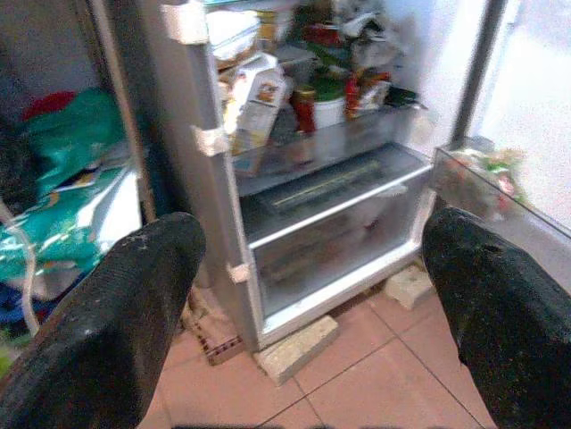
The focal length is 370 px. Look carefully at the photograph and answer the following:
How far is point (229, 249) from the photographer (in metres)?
0.61

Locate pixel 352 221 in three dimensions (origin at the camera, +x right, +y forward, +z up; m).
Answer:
(0.135, 0.787, -0.019)

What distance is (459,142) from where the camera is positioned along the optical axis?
70.5cm

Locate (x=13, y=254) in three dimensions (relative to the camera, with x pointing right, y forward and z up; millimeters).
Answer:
(-418, 543, -64)

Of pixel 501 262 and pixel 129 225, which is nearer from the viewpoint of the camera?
pixel 501 262

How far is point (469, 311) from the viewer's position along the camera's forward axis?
76 mm

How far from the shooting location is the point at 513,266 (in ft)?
0.22

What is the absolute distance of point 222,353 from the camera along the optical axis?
861mm

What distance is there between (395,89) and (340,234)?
1.106 ft

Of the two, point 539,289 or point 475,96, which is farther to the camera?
point 475,96

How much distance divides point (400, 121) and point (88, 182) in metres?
0.67

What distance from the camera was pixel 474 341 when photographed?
7.4 cm

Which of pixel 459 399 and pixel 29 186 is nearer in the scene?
pixel 29 186

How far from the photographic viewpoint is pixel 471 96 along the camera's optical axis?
2.245 feet

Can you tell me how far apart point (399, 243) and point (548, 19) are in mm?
562

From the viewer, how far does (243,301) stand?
27.61 inches

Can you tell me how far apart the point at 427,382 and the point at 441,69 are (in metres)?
0.68
